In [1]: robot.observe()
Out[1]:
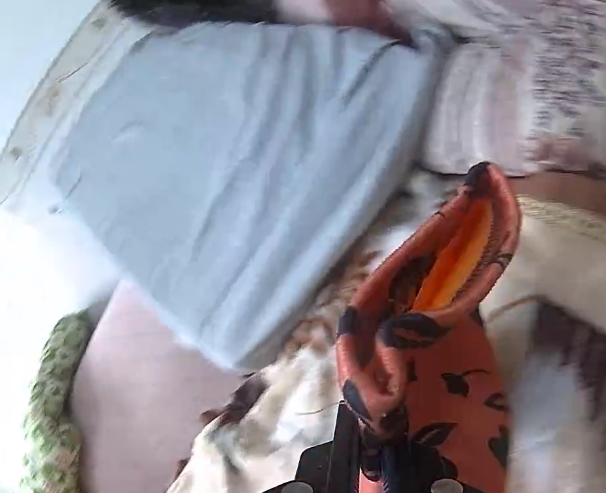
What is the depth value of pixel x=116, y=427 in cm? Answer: 51
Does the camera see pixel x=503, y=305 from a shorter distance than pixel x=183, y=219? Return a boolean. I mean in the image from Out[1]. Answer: True
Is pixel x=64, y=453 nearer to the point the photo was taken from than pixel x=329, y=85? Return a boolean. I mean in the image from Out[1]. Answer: False
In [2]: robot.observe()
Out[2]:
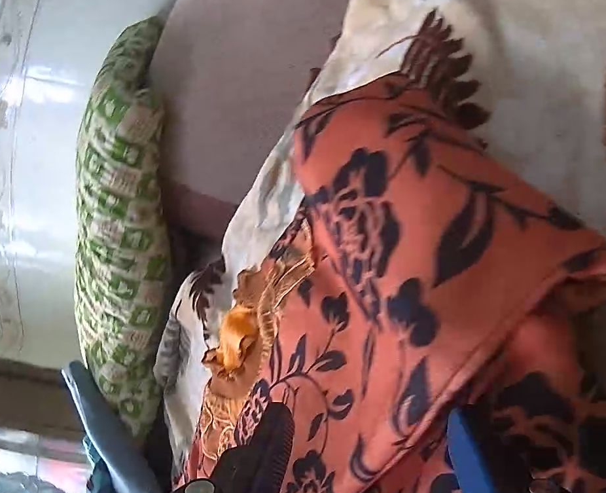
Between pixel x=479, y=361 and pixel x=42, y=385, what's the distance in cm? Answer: 136
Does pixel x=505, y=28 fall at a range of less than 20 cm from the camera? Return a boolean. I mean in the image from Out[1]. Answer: False
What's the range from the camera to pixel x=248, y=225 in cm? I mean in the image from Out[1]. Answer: 35
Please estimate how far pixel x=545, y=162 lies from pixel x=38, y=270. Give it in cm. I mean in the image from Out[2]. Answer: 116
